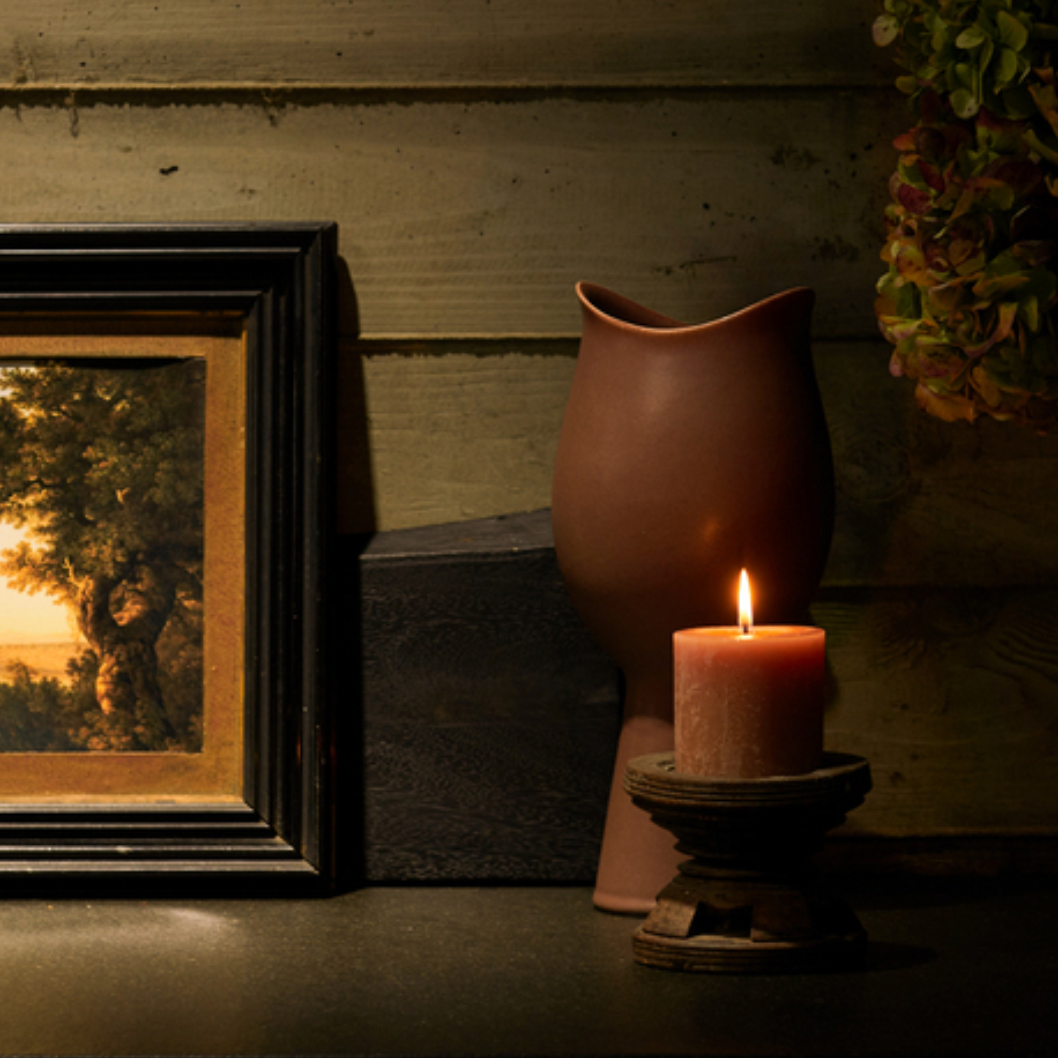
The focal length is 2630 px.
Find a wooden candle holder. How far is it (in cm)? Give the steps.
Position in the image: (749, 869)
Endpoints: (733, 781), (770, 969)
Span in pixels = sqrt((770 - 733)**2 + (969 - 781)**2) = 192 px
Actual span ~ 8.0 cm
Distance = focal length * actual span / span in pixels = 2630 * 8.0 / 192 = 109.6 cm
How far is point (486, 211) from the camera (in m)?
1.367
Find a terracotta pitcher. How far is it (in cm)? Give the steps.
Position in the image: (682, 511)
Endpoints: (617, 909), (717, 319)
Span in pixels = sqrt((717 - 617)**2 + (909 - 319)**2) = 598 px
Actual span ~ 27.7 cm
Distance = focal length * actual span / span in pixels = 2630 * 27.7 / 598 = 121.8 cm
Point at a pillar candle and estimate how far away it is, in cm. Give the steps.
Position in the image: (749, 698)
Endpoints: (724, 779), (747, 578)
Span in pixels = sqrt((747 - 724)**2 + (779 - 578)**2) = 202 px
Actual span ~ 8.6 cm
Distance = focal length * actual span / span in pixels = 2630 * 8.6 / 202 = 112.0 cm
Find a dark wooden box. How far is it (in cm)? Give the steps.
Position in the image: (479, 710)
Endpoints: (460, 527), (500, 878)
Span in pixels = sqrt((500 - 460)**2 + (878 - 527)**2) = 353 px
Actual span ~ 17.3 cm
Distance = focal length * actual span / span in pixels = 2630 * 17.3 / 353 = 128.9 cm
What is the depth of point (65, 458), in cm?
133.3
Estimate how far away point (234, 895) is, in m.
1.269
